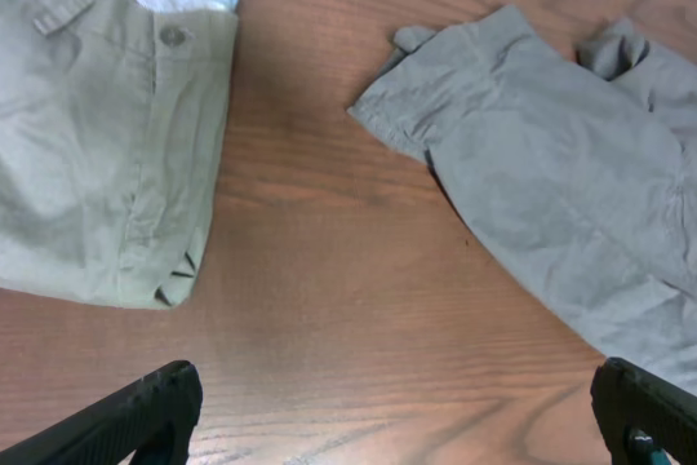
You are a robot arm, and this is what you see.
1. If you cut the photo in half but wanted to keep the grey shorts @ [602, 194], which half would you throw away, left or right?
Left.
2. To set a cup down as far from the khaki shorts @ [87, 154] as possible, which side of the image should it go on, right or left?
Right.
